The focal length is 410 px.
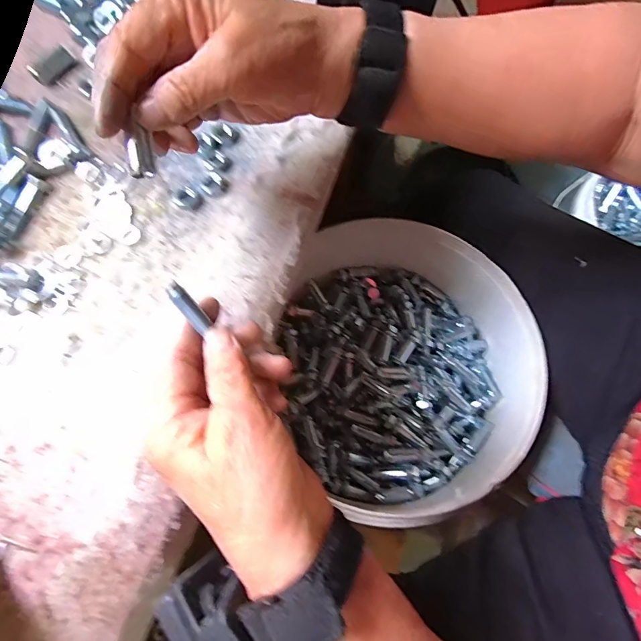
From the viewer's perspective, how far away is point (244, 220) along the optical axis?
290 mm

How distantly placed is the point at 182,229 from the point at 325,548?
222mm

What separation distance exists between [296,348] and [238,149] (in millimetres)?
258

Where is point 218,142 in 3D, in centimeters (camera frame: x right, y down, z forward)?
(-7.8, -13.6, 31.6)

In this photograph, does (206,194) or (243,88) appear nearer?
(243,88)

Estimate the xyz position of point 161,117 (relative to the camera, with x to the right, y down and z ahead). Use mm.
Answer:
(-77, -99, 200)

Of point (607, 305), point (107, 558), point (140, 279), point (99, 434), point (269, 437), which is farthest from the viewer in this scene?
point (607, 305)

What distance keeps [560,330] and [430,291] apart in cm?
15.8

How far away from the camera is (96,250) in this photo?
0.285m

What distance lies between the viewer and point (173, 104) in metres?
0.196

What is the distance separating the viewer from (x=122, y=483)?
226 millimetres

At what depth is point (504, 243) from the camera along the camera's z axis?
46.0cm

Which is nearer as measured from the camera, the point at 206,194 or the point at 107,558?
the point at 107,558

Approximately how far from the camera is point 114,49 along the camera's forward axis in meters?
0.183

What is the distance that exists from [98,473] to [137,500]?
0.091 ft

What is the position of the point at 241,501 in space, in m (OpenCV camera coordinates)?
(-0.032, 0.073, 0.166)

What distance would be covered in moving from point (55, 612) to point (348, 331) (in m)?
0.369

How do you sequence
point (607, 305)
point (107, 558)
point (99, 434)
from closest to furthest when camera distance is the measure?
point (107, 558) < point (99, 434) < point (607, 305)

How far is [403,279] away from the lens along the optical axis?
21.17 inches

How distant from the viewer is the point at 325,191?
0.985ft

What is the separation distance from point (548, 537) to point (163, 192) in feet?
1.314

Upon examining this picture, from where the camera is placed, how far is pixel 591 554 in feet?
1.023

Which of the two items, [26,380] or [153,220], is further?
[153,220]
